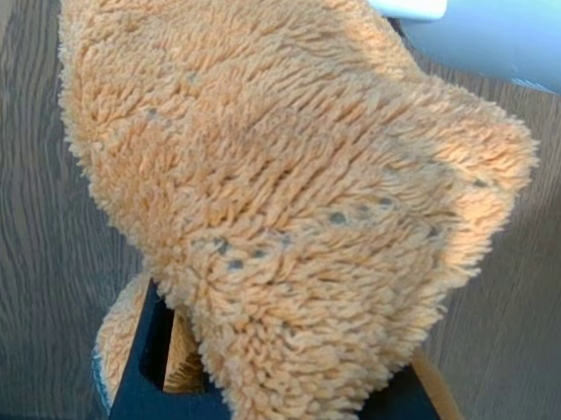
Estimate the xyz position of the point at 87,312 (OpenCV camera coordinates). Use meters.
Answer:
(-0.144, 0.076, 0.460)

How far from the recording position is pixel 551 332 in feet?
1.664

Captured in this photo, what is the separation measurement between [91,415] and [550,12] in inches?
17.04

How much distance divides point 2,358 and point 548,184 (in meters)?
0.415

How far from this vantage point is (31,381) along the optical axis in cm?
48.1

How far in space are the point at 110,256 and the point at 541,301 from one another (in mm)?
315

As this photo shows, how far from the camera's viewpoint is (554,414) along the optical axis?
0.540 metres

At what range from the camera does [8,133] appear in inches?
15.81

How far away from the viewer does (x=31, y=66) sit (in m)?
0.387

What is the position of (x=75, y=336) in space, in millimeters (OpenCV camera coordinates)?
(-156, 95, 468)

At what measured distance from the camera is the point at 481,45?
26.1 centimetres

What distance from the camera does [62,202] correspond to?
425mm

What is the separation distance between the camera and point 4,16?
373 mm
